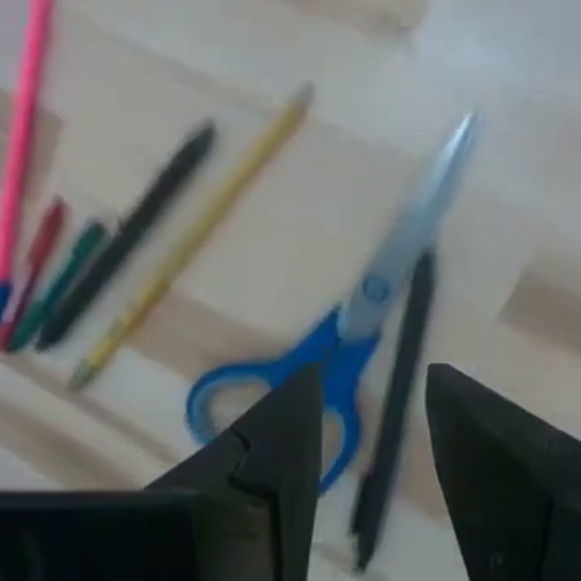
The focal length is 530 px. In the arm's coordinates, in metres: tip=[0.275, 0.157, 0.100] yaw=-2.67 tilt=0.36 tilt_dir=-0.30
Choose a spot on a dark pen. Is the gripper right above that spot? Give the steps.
Dark pen: at (392, 402)
Where the gripper would land: (421, 310)
Error right in the picture ≈ -0.011 m
Error up in the picture ≈ -0.042 m
Picture right, in the arm's axes = (cos(yaw), sin(yaw)) = (cos(-2.67), sin(-2.67)) = (-0.891, -0.454)
Picture up, in the arm's axes = (-sin(yaw), cos(yaw)) = (0.454, -0.891)
Move = error right × picture right + error up × picture up = -0.011 × (-0.891, -0.454) + (-0.042) × (0.454, -0.891) = (-0.009, 0.042) m
New position = tip + move = (0.275, 0.157) + (-0.009, 0.042) = (0.266, 0.199) m
Distance to move = √((-0.009)² + 0.042²) = 0.043 m
Lined up (within 0.02 m)? 0.043 ≥ 0.02, so no
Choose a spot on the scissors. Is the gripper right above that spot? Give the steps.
Scissors: at (341, 349)
Where the gripper would land: (421, 310)
Error right in the picture ≈ -0.033 m
Error up in the picture ≈ -0.018 m
Picture right, in the arm's axes = (cos(yaw), sin(yaw)) = (cos(-2.67), sin(-2.67)) = (-0.891, -0.454)
Picture up, in the arm's axes = (-sin(yaw), cos(yaw)) = (0.454, -0.891)
Move = error right × picture right + error up × picture up = -0.033 × (-0.891, -0.454) + (-0.018) × (0.454, -0.891) = (0.021, 0.031) m
New position = tip + move = (0.275, 0.157) + (0.021, 0.031) = (0.296, 0.188) m
Distance to move = √(0.021² + 0.031²) = 0.037 m
Lined up (within 0.02 m)? 0.037 ≥ 0.02, so no
